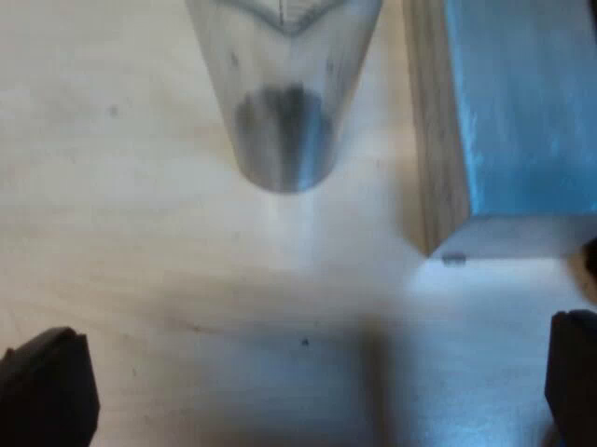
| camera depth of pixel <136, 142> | 22.2 cm |
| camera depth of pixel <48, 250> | 20.7 cm |
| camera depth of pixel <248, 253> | 20.9 cm |
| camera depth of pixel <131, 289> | 20.3 cm |
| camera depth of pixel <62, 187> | 21.5 cm |
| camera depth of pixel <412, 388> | 19.6 cm |
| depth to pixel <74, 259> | 20.6 cm |
